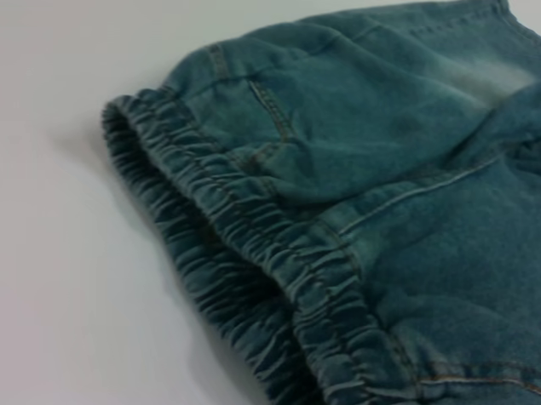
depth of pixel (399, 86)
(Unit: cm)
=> 41.0 cm
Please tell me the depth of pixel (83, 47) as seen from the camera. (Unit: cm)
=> 35.2 cm
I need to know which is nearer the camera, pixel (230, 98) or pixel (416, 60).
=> Pixel (230, 98)
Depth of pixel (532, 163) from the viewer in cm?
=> 38.7 cm
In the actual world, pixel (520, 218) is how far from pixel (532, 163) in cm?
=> 7.7 cm
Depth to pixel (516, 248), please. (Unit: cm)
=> 30.9 cm
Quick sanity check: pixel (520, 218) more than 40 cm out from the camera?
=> No
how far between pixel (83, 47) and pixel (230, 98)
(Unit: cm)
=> 10.7 cm
